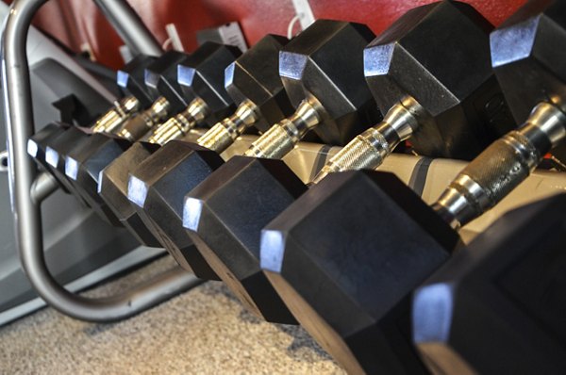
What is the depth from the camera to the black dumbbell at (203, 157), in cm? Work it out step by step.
Edge pixels: (277, 34), (178, 263)
Real size parallel to the image plane ≈ 25.1 cm
Size in pixels = √((277 − 178)² + (263 − 34)²) = 249 px
Focal length ≈ 710 px
Depth = focal length × real size ÷ size in pixels = 710 × 25.1 ÷ 249 = 71.6 cm
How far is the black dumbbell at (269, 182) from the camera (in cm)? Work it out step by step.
Edge pixels: (364, 24), (247, 309)
Real size parallel to the image plane ≈ 23.8 cm
Size in pixels = √((364 − 247)² + (309 − 24)²) = 308 px
Depth = focal length × real size ÷ size in pixels = 710 × 23.8 ÷ 308 = 54.9 cm
